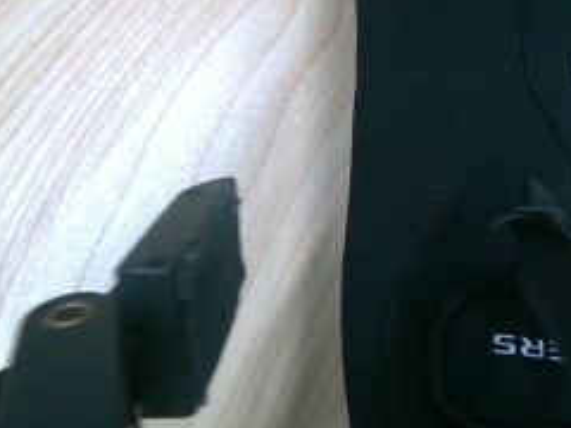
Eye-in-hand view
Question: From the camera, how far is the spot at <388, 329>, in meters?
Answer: 0.101 m

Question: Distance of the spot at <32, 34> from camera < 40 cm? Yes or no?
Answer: yes

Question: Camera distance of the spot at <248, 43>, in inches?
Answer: 6.3 in

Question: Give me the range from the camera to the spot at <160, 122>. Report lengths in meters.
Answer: 0.150 m

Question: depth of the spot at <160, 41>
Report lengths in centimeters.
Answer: 16.0 cm

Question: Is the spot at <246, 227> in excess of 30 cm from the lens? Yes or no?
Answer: no

